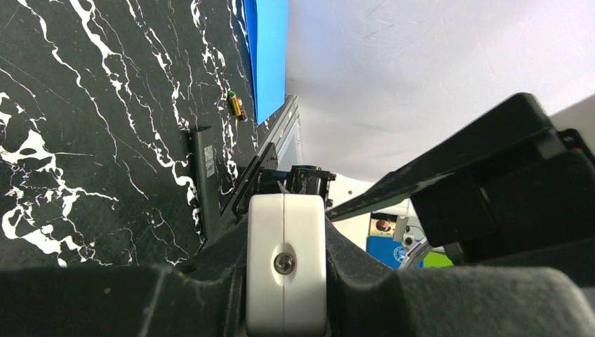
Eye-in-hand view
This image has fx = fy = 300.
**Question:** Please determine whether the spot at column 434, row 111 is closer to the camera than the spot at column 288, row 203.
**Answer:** No

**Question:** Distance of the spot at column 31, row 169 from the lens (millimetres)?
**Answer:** 210 mm

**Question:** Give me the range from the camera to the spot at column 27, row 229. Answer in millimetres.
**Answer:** 211 mm

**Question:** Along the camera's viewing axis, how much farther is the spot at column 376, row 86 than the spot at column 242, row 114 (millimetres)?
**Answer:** 196 mm

